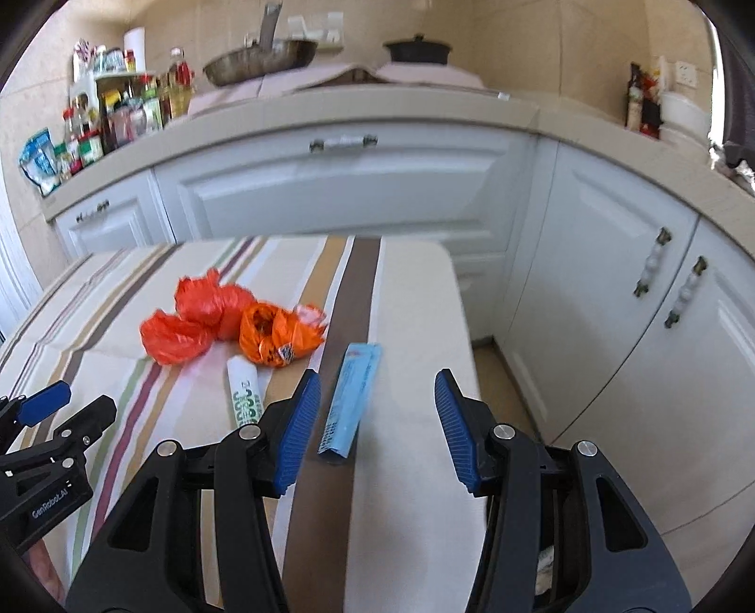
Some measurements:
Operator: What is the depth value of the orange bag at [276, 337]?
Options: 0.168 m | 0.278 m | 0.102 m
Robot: 0.168 m
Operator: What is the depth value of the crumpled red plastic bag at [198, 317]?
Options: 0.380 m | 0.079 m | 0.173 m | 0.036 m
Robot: 0.173 m
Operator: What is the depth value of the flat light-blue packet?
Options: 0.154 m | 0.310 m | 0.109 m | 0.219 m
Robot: 0.154 m
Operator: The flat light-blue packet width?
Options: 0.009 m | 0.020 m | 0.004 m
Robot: 0.020 m
